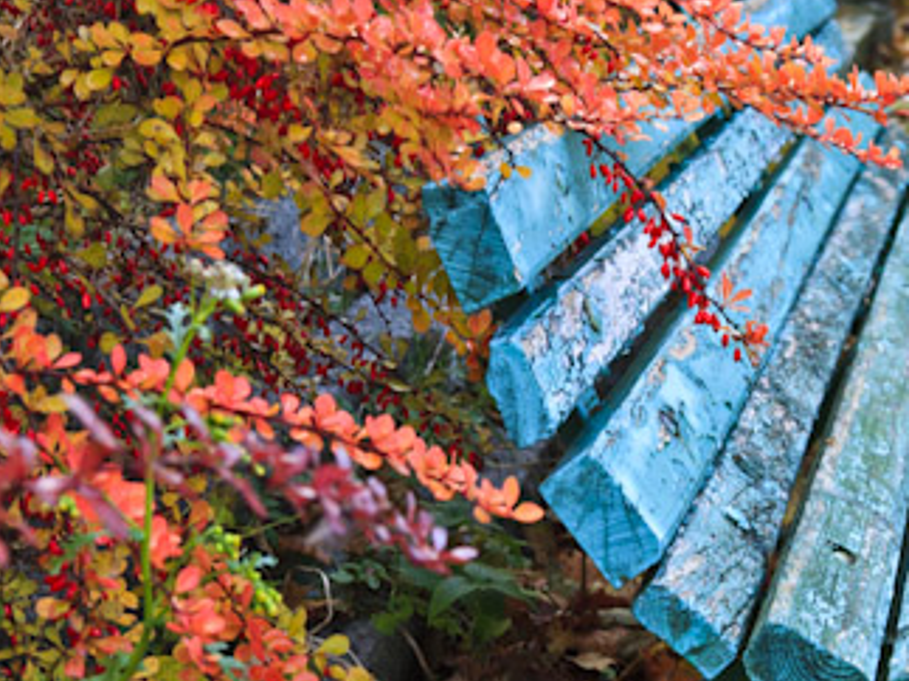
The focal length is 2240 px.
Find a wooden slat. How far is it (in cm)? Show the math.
Pixel: (690, 381)
Opposite edges: (589, 550), (859, 122)
Span in the image = √((859 - 589)² + (550 - 122)²) = 506 px
True span ≈ 35.3 cm
Depth = focal length · true span / span in the image = 2240 · 35.3 / 506 = 156.3 cm
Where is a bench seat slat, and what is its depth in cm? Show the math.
Pixel: (766, 448)
Opposite edges: (676, 651), (885, 173)
Span in the image = √((885 - 676)² + (651 - 173)²) = 522 px
True span ≈ 37.5 cm
Depth = focal length · true span / span in the image = 2240 · 37.5 / 522 = 160.9 cm
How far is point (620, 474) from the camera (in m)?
1.443
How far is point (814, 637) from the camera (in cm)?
141.7
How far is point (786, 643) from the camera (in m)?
1.426
